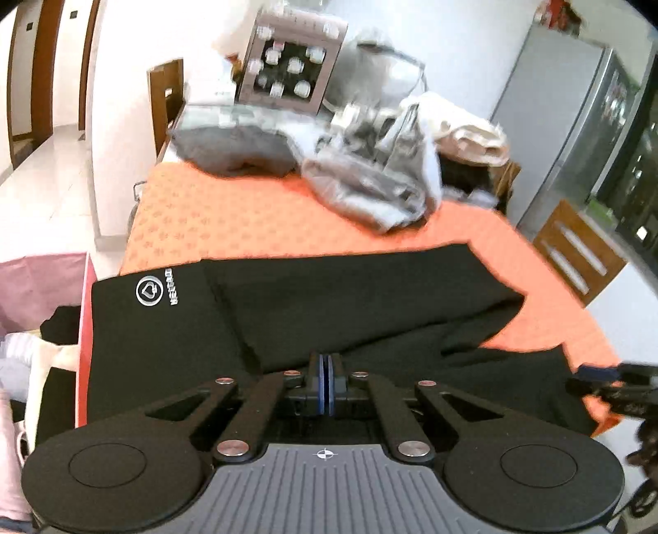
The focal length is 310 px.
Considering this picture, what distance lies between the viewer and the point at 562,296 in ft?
1.679

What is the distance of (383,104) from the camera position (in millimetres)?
824

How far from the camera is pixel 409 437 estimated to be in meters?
0.064

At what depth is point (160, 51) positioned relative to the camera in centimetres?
73.4

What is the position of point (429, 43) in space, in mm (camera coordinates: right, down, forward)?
(447, -1053, 972)

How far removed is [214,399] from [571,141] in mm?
1624

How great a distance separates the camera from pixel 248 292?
25.1 cm

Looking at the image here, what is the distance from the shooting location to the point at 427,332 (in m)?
0.258

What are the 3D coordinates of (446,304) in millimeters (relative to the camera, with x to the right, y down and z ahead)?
(124, 18, 302)

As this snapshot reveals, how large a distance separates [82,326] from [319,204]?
0.360 metres

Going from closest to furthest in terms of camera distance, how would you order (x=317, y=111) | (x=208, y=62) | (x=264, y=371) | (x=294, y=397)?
(x=294, y=397) < (x=264, y=371) < (x=208, y=62) < (x=317, y=111)

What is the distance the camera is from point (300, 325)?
0.238 metres

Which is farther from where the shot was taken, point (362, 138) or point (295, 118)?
point (295, 118)

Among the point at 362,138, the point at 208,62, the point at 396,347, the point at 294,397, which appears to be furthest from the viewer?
the point at 208,62

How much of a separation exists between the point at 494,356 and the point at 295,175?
392 millimetres

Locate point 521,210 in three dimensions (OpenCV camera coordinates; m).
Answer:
(0.979, -0.383, 1.290)

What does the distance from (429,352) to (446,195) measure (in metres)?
0.517

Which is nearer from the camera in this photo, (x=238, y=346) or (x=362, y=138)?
(x=238, y=346)

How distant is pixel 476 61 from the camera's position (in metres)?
1.074

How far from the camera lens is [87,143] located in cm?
86.1

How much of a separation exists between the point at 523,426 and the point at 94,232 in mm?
1589

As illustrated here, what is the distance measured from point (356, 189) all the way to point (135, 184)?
108.7 centimetres
